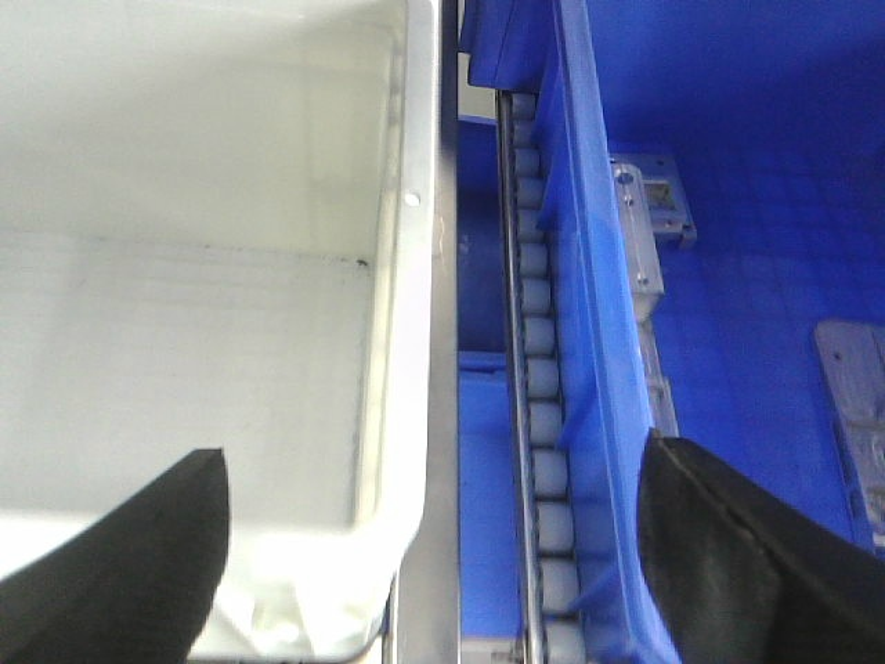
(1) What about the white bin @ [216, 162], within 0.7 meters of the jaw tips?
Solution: yes
